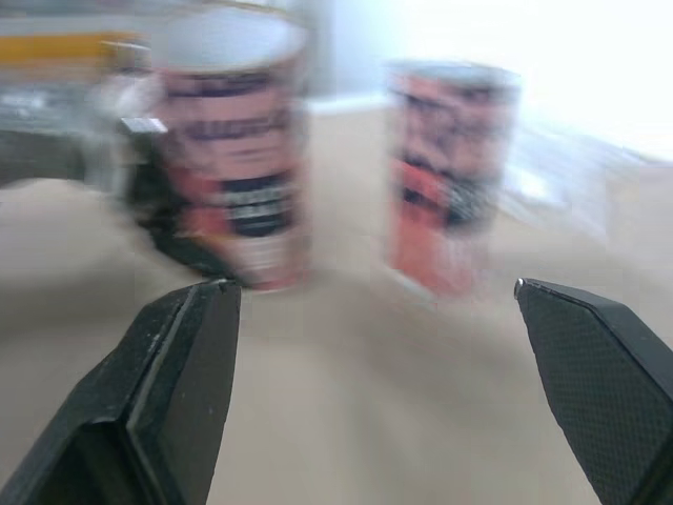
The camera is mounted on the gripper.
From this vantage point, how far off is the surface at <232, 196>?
24.2 centimetres
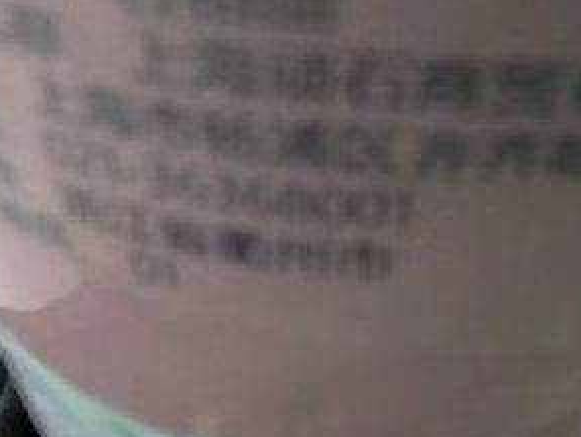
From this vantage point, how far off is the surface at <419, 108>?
4.4 centimetres
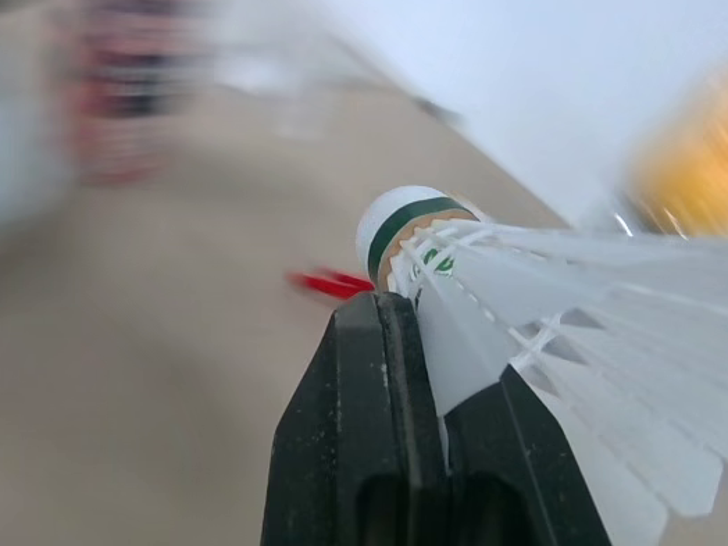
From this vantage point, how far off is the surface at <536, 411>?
6.5 centimetres
